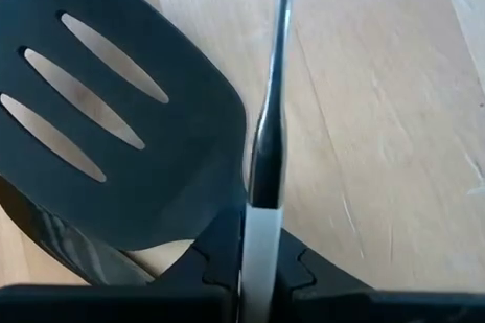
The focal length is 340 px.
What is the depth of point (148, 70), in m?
0.13
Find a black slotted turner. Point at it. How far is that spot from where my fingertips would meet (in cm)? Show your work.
Where the fingertips would meet: pixel (236, 219), depth ≈ 11.0 cm
Black slotted turner: pixel (175, 182), depth ≈ 12.7 cm
Forward = object depth − fingertip depth = 12.7 − 11.0 = 1.7 cm
Right of the fingertips ≈ -2.1 cm
Down from the fingertips ≈ -1.1 cm
Distance = √(forward² + right² + down²) = √(1.7² + (-2.1)² + (-1.1)²) = 2.9 cm
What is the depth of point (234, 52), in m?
0.12
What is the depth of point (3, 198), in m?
0.15
